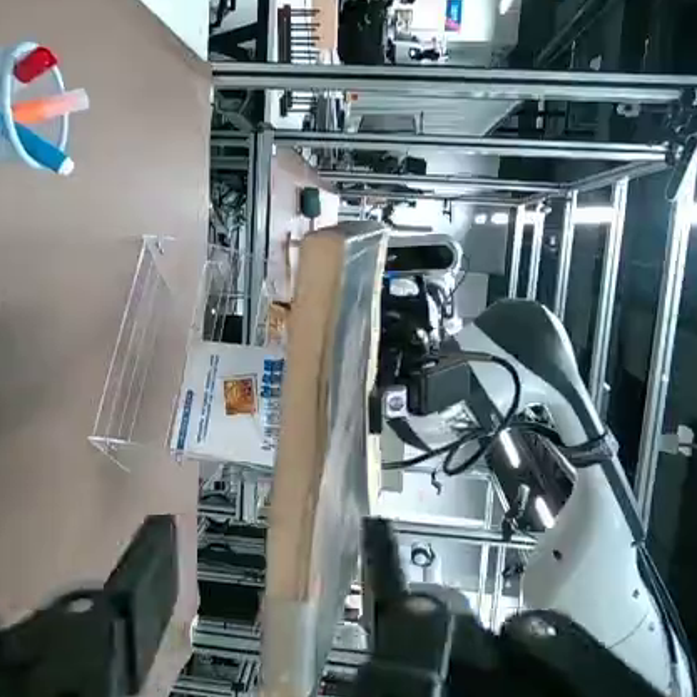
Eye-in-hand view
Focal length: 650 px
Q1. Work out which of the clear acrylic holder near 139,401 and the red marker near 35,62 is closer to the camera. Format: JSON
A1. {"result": "red marker"}

